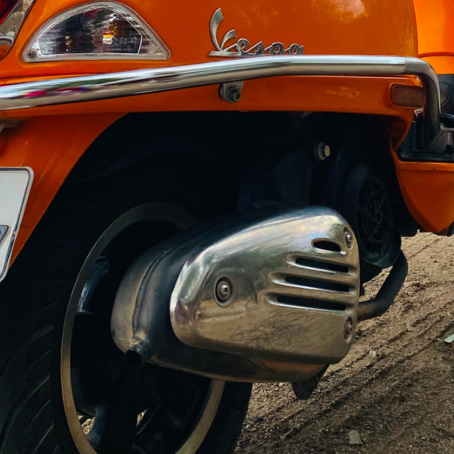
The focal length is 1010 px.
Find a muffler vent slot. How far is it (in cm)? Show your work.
Location: (310, 303)
Endpoints: (276, 299), (345, 308)
Span in the image = sqrt((345 - 276)^2 + (308 - 299)^2) = 70 px
Actual span ≈ 9.2 cm
Distance = focal length * actual span / span in the image = 1010 * 9.2 / 70 = 132.7 cm
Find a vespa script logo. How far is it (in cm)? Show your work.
Location: (245, 44)
Endpoints: (211, 35), (301, 54)
Span in the image = sqrt((301 - 211)^2 + (54 - 35)^2) = 92 px
Actual span ≈ 11.6 cm
Distance = focal length * actual span / span in the image = 1010 * 11.6 / 92 = 127.3 cm
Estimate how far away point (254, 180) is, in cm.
144.5
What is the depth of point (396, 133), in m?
1.581
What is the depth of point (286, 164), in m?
1.457
